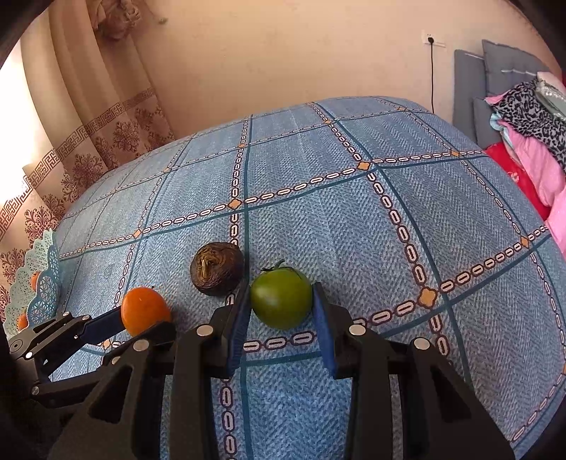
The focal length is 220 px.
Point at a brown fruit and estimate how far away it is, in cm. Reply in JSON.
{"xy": [216, 268], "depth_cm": 13.7}
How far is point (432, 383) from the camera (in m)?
0.044
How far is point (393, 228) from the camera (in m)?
0.142
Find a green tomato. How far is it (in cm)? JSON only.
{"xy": [281, 299], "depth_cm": 10.4}
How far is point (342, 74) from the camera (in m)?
0.833
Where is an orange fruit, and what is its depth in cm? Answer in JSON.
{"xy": [145, 311], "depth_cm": 11.5}
